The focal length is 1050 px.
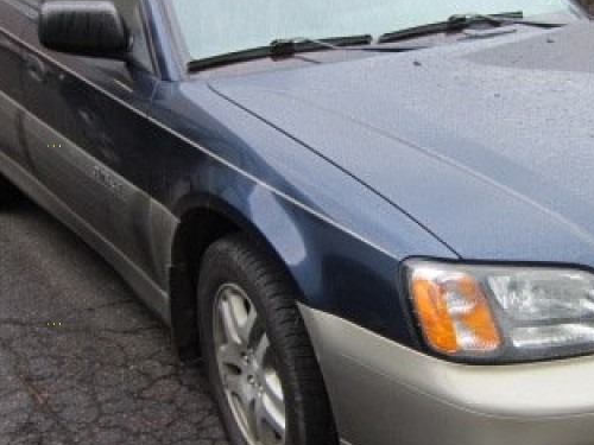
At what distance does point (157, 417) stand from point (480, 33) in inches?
63.7

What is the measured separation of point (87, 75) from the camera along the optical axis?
11.8ft

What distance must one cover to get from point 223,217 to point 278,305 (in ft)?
1.33

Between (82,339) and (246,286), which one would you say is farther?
(82,339)

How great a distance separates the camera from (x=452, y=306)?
221 centimetres

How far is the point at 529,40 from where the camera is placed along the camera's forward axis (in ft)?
11.2

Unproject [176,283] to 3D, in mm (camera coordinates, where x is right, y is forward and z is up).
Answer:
(-353, 3195, -178)

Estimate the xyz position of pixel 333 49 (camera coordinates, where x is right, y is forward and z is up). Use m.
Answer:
(0.11, 3.26, 0.54)

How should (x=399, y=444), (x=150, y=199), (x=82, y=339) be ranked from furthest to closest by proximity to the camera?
(x=82, y=339) → (x=150, y=199) → (x=399, y=444)

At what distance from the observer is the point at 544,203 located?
2.37m

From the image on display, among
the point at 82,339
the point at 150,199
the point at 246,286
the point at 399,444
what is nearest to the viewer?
the point at 399,444

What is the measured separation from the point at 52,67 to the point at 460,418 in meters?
2.31

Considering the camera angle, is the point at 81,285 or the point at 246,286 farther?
the point at 81,285

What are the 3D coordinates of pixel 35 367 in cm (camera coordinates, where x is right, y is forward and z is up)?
(-90, 380, -50)

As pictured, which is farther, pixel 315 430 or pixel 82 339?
pixel 82 339

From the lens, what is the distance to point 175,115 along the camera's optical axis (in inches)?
120

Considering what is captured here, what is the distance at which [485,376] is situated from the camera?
2178mm

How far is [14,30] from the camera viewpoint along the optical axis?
4.27 m

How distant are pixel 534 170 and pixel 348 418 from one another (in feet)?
2.41

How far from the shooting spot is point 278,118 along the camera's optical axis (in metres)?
2.81

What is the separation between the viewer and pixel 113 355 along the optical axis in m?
3.84

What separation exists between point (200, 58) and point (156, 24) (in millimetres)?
187

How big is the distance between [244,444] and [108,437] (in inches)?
22.4
